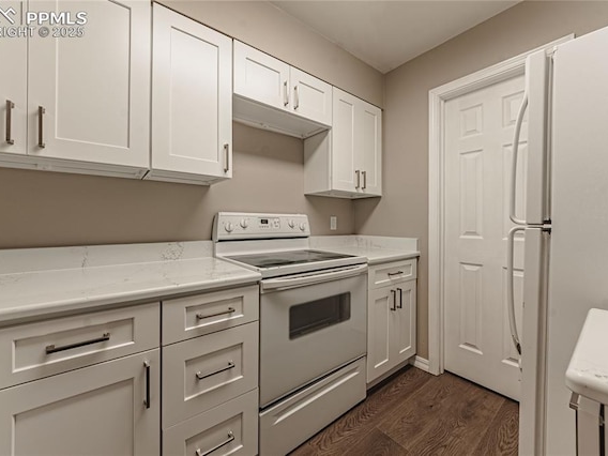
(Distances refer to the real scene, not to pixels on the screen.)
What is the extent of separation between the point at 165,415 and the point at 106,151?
3.61 feet

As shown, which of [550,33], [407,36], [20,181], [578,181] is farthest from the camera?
[407,36]

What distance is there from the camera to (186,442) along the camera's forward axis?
3.68 feet

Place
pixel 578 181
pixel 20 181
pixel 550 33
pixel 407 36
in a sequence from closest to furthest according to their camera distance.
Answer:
1. pixel 578 181
2. pixel 20 181
3. pixel 550 33
4. pixel 407 36

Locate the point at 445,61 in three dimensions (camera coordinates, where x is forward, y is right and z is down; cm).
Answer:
(222, 109, -129)

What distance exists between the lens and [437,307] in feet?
7.42

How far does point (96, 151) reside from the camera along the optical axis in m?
1.16

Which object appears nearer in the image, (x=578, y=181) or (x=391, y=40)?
(x=578, y=181)

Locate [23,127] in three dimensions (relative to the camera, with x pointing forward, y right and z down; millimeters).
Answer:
(1009, -1041, -369)

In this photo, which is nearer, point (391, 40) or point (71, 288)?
point (71, 288)

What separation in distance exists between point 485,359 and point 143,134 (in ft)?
8.44

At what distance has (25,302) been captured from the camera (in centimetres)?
83

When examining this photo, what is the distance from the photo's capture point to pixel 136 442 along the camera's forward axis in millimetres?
1005

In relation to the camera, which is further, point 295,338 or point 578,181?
point 295,338

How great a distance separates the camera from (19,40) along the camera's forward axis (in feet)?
3.28

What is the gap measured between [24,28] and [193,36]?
0.67 metres

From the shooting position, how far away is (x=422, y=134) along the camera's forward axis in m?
2.34

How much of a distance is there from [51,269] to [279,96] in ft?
5.06

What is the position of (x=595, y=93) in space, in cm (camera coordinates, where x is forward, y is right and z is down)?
(87, 86, -40)

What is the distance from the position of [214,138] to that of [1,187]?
0.94 metres

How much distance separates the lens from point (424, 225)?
2310mm

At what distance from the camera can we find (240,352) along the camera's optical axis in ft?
4.12

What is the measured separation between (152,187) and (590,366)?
5.91 feet
